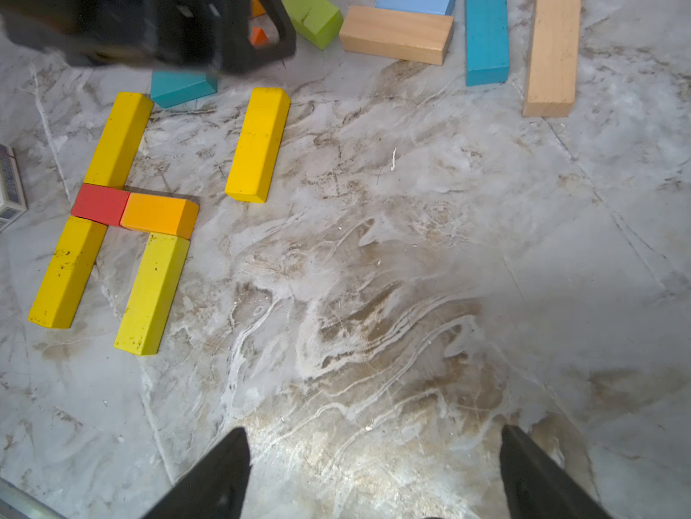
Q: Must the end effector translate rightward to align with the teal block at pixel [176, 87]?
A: No.
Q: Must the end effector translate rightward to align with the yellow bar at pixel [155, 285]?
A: No.
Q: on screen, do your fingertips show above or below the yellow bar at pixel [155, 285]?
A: Below.
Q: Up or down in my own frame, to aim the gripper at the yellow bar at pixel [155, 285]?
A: down
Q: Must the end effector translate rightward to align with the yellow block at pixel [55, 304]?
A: No.
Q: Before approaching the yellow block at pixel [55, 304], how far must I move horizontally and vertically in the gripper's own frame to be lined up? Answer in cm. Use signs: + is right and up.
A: (-27.4, -5.1)
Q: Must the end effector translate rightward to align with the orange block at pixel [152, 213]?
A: No.
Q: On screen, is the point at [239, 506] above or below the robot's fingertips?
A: Below.
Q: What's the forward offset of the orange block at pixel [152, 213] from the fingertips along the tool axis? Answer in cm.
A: 18.3
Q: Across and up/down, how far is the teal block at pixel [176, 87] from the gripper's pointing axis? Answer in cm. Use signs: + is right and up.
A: (-18.7, 10.3)
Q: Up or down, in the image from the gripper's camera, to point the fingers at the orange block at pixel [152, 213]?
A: up
